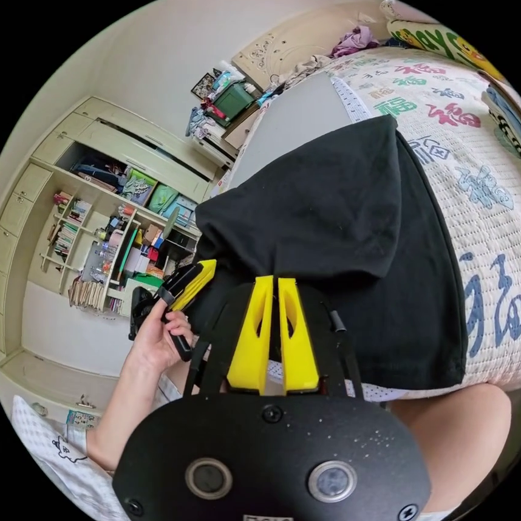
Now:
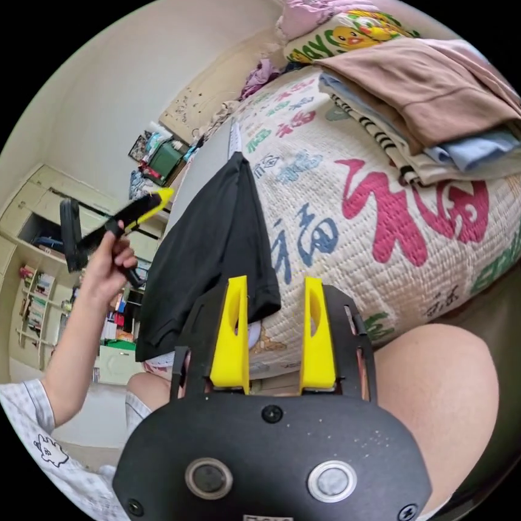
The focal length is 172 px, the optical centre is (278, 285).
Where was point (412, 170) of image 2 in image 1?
out of view
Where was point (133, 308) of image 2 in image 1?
[169, 246]
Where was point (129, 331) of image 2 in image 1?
[160, 267]
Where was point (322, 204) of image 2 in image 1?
[518, 270]
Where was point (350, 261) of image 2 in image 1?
[519, 353]
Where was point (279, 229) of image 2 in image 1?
[471, 269]
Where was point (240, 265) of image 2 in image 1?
[417, 299]
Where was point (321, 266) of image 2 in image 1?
[504, 350]
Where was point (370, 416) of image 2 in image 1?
on the gripper
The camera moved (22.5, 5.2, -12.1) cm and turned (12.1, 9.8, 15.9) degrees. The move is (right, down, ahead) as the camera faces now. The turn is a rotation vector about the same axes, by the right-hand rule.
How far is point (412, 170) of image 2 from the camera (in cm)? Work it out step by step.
In image 1: out of view, so can't triangulate
Depth ≈ 17.0 cm
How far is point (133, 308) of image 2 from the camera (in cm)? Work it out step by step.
In image 1: (169, 246)
Lens distortion: too large to triangulate
Depth ≈ 233.7 cm
